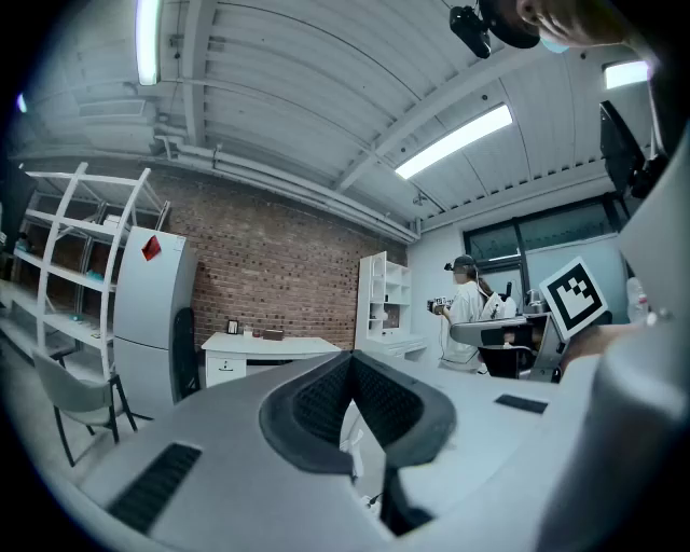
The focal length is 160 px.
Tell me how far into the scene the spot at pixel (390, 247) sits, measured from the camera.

116.1 inches

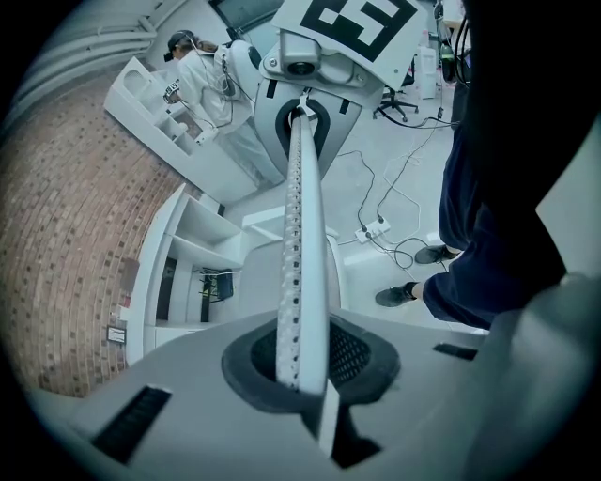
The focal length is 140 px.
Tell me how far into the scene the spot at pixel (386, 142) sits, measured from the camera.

43.1 inches

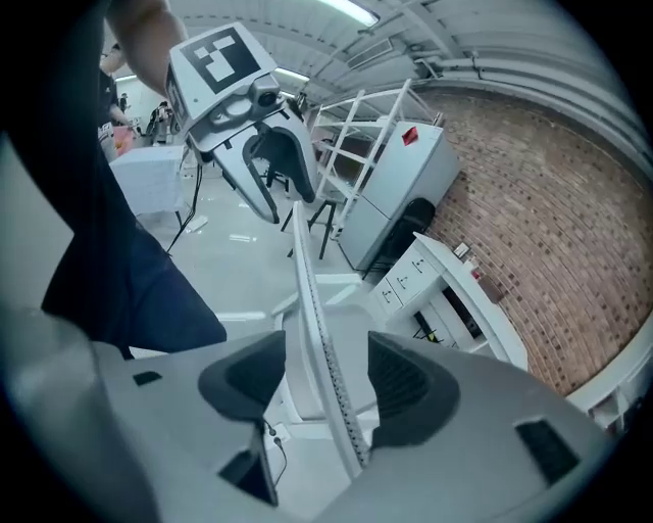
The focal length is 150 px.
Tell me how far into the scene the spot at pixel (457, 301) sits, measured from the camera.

41.4 inches

